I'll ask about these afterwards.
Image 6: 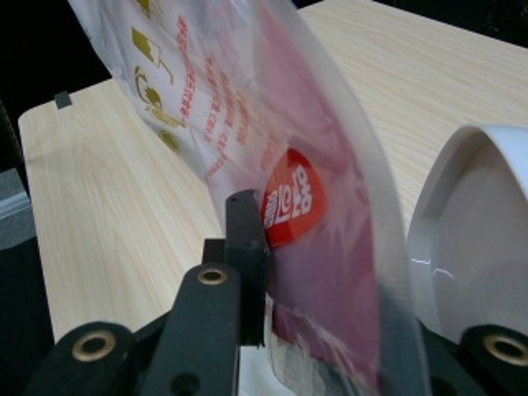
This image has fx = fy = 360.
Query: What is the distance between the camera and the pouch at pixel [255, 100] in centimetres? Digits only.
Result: 9.3
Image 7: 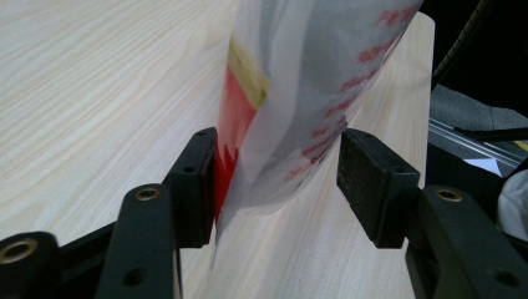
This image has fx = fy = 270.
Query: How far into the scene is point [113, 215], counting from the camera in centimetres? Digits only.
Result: 17.1
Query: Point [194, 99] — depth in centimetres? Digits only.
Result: 24.2
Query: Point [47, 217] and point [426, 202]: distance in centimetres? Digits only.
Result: 20.0
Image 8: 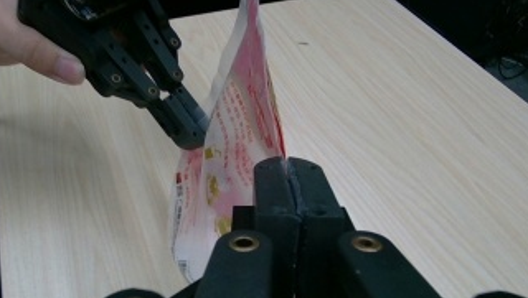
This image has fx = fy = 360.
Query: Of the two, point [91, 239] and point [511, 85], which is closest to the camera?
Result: point [91, 239]
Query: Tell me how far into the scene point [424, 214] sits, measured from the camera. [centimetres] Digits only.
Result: 34.0
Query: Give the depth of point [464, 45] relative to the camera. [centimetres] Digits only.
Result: 142.9
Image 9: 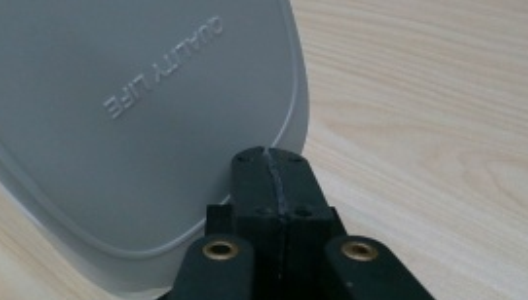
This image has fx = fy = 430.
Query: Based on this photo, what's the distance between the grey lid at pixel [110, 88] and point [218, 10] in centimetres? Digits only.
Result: 3.1
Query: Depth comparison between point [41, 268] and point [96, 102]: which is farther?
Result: point [41, 268]
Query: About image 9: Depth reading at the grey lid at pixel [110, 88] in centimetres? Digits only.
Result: 8.2
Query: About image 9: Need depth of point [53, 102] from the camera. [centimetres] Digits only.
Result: 9.3
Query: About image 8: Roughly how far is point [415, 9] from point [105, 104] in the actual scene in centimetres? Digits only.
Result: 138.7
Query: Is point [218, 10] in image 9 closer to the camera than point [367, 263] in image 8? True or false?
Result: False
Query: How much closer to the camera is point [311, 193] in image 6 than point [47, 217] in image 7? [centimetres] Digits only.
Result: 8.5
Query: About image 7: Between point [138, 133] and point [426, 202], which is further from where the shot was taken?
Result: point [138, 133]
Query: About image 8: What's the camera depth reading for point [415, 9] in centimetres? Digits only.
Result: 143.2
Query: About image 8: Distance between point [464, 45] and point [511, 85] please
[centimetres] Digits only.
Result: 33.0
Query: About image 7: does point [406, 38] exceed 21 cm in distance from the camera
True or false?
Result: True
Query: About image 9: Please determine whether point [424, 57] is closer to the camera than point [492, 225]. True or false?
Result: False
